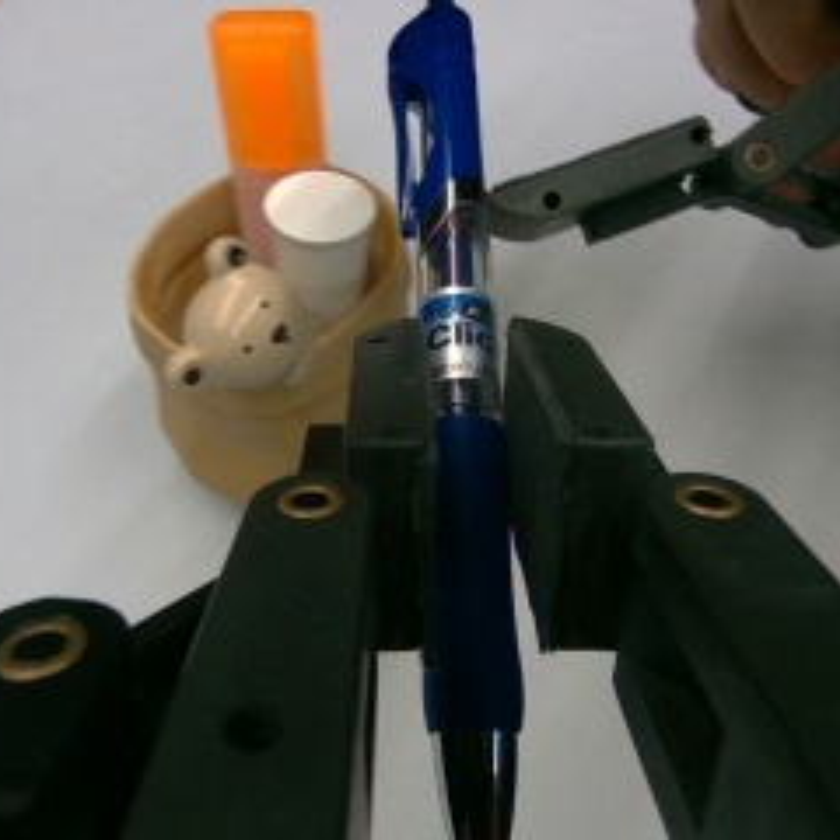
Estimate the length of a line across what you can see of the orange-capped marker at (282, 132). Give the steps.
Real span ≈ 2.5 cm
Opposite edges: (225, 141), (318, 128)
Span in the image = √((318 − 225)² + (141 − 128)²) = 94 px
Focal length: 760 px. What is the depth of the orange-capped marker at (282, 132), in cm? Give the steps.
Depth = focal length × real span / span in the image = 760 × 2.5 / 94 = 20.2 cm
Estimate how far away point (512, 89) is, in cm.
35.2
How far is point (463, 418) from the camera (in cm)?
9.4
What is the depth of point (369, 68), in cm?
36.3
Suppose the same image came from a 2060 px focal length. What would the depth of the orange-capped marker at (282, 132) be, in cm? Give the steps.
Depth = focal length × real span / span in the image = 2060 × 2.5 / 94 = 54.8 cm
